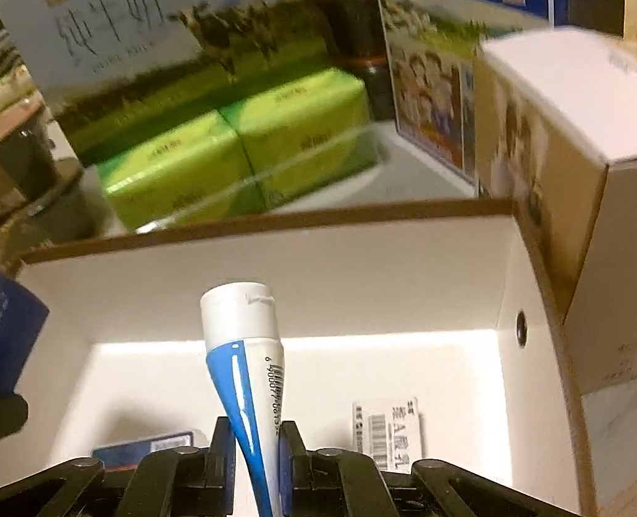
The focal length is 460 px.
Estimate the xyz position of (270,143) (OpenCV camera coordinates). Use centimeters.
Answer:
(-4.2, -10.6, 41.5)

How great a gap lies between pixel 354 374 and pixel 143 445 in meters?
0.148

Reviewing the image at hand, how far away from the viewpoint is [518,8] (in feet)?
0.874

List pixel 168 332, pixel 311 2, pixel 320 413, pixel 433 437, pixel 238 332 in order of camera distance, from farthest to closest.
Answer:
1. pixel 311 2
2. pixel 168 332
3. pixel 320 413
4. pixel 433 437
5. pixel 238 332

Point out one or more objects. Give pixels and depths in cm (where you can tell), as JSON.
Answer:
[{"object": "small white carton", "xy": [387, 434], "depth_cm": 24.8}, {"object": "small blue box", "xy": [145, 446]}]

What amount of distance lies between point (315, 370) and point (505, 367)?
0.131m

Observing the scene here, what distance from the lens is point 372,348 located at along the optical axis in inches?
12.61

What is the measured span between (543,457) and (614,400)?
11.9cm

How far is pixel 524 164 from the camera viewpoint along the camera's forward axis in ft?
0.706

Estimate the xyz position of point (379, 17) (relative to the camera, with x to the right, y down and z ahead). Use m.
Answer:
(0.073, -0.262, 0.454)

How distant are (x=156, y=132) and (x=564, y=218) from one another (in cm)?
36.8

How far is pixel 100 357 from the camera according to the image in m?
0.358

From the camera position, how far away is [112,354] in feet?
1.174

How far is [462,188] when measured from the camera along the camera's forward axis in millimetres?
435

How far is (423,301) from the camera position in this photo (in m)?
0.294

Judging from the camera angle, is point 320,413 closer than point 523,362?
No

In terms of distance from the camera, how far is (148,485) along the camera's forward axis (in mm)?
73

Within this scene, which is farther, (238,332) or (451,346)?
(451,346)
